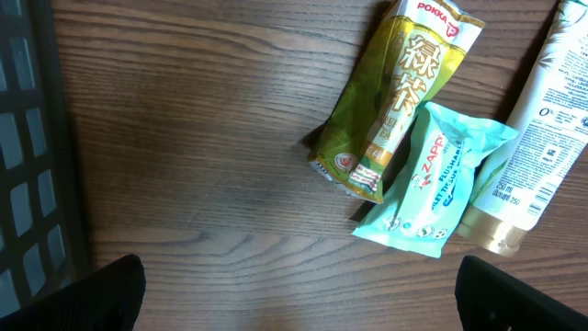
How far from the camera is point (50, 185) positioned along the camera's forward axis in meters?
0.177

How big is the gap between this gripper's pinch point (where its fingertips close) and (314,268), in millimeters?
181

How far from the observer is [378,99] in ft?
0.607

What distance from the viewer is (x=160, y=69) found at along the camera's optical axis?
0.681 ft

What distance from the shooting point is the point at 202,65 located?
210mm

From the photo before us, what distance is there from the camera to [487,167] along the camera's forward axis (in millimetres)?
228

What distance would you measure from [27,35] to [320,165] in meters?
0.177

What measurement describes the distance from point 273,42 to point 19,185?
0.551 feet

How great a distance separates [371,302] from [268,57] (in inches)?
9.39

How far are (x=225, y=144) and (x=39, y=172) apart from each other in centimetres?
11.1

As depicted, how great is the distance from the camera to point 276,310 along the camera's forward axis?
0.276 meters

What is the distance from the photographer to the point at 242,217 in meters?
0.246

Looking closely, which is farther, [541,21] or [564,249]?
[564,249]

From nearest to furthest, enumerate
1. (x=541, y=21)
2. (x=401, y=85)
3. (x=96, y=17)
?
(x=401, y=85) < (x=96, y=17) < (x=541, y=21)

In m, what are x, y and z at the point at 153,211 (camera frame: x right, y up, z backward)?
(-0.113, -0.035, -0.237)

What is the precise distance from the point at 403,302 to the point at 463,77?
0.688ft

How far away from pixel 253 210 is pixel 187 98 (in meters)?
0.099

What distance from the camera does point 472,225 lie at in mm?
234

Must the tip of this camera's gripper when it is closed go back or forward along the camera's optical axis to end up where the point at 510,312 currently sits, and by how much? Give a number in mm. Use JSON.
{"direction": "back", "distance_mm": 29}

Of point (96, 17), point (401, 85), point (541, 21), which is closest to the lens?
point (401, 85)

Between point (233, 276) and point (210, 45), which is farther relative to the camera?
point (233, 276)

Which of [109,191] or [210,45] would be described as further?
[109,191]

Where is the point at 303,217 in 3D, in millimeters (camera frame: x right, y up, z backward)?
(7, -42, -251)

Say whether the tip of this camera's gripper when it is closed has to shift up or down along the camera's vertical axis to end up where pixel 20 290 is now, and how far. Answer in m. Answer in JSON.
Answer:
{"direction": "down", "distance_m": 0.028}

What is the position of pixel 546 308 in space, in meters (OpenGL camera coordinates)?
(0.052, -0.030, -0.062)

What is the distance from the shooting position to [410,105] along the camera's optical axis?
16.9 cm

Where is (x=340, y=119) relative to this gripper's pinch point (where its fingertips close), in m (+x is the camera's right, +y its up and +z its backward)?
(0.033, 0.068, -0.118)
